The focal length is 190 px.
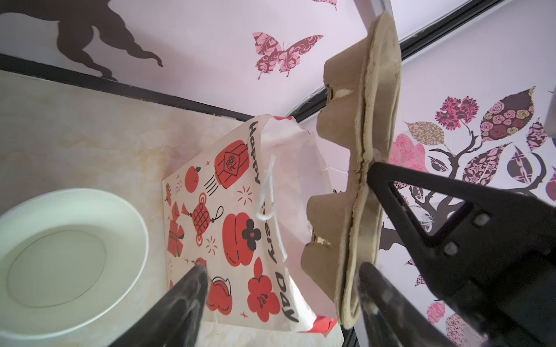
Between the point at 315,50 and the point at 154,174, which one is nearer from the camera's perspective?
the point at 154,174

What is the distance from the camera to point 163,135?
1.270 ft

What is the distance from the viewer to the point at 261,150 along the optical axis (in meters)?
0.210

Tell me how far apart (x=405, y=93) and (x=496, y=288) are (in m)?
0.609

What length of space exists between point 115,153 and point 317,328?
36.8 centimetres

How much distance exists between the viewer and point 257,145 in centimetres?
21.3

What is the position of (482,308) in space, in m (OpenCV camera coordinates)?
(0.102, 0.068, 0.099)

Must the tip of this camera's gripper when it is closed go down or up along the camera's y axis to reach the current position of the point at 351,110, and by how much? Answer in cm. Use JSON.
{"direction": "up", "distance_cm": 8.6}

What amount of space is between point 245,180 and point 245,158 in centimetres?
2.4

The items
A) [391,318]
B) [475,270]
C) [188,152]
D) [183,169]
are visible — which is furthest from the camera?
[188,152]

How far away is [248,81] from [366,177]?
0.476 m

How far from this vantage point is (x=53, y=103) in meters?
0.277

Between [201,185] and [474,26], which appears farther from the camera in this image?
[474,26]

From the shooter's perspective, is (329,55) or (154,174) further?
(329,55)

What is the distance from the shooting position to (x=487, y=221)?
0.101 meters

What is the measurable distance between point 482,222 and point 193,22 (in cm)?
43.7

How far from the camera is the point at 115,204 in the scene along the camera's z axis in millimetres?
163

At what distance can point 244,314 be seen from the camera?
212 millimetres

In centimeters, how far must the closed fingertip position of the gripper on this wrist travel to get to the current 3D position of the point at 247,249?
12.7

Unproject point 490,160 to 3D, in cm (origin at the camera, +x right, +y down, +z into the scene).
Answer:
(51.8, -1.1, 47.9)

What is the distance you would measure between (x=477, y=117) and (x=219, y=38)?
64.0 cm

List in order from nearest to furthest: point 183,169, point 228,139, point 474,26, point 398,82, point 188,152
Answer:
point 398,82 → point 228,139 → point 183,169 → point 188,152 → point 474,26

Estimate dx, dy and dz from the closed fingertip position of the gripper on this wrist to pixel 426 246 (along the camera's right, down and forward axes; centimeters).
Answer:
(9.2, -0.3, 2.8)

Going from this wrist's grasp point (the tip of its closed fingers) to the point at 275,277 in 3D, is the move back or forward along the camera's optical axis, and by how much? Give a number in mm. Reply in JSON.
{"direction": "forward", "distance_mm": 90}

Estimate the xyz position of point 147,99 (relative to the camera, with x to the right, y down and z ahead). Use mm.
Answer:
(-274, -126, 398)

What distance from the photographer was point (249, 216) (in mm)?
214

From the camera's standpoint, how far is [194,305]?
0.271 ft
